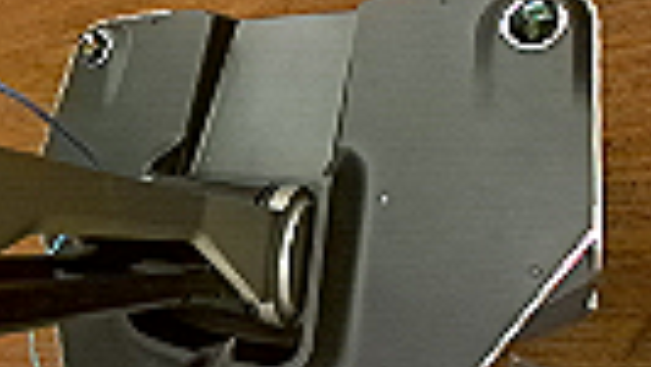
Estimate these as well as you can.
Operator: What is the depth separation between the point at column 535, row 266 and the point at column 310, row 80, the farther of the two?
1) 46mm 2) 146mm 3) 82mm
Robot: 2
Operator: Depth check: which is nearer the camera, the point at column 46, row 163 or the point at column 168, row 90?
1) the point at column 168, row 90 2) the point at column 46, row 163
Robot: 2
Operator: Does the point at column 379, row 349 or the point at column 129, row 163 sit farther from the camera?
1) the point at column 379, row 349 2) the point at column 129, row 163
Robot: 2
Operator: how far the point at column 535, row 266 from the point at column 129, row 163
1) 214mm 2) 451mm 3) 48mm 4) 102mm
Robot: 2
Operator: Depth estimate for the point at column 325, row 129, please.
1) 493mm 2) 994mm
Robot: 1
